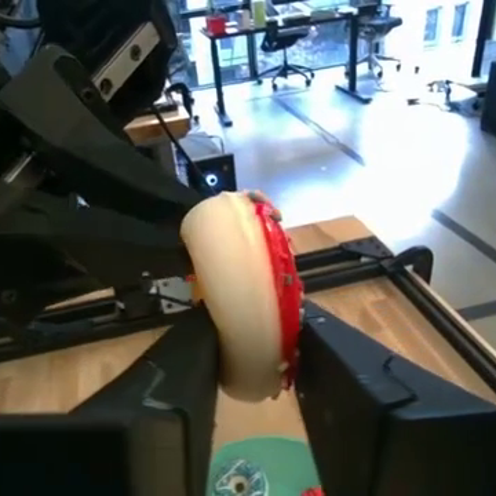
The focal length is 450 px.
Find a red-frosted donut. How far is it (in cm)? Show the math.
Pixel: (247, 298)
Edge pixels: (223, 193), (276, 395)
Size in the image = sqrt((276 - 223)^2 + (395 - 193)^2) = 209 px
Real size: about 4.6 cm
Distance = focal length * real size / size in the image = 450 * 4.6 / 209 = 9.9 cm
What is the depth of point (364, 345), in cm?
8.0
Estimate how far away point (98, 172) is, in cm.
12.3
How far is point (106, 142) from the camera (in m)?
0.124
